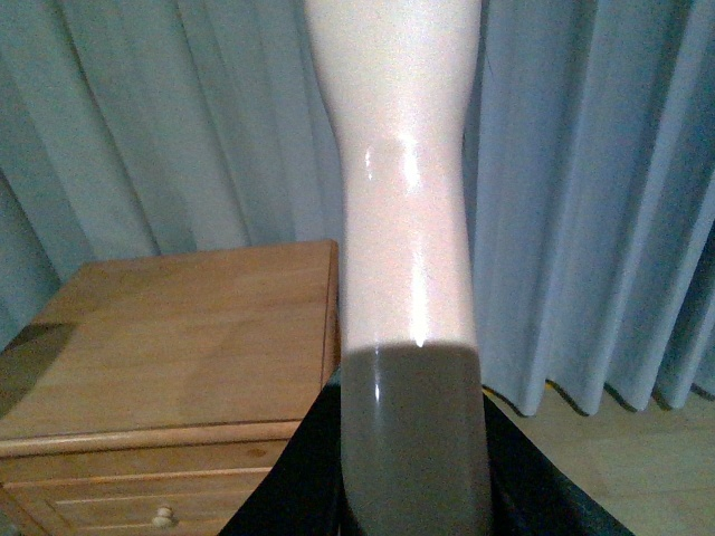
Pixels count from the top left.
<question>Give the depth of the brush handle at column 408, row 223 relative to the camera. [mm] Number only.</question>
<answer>76</answer>
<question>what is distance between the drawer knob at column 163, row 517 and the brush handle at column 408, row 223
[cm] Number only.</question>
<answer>66.7</answer>
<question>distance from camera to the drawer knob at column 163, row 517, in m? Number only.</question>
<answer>0.588</answer>
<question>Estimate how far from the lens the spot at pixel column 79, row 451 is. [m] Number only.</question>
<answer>0.512</answer>
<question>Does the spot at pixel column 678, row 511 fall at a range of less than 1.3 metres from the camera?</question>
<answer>yep</answer>
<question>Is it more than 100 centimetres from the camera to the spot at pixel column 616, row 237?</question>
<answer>nope</answer>
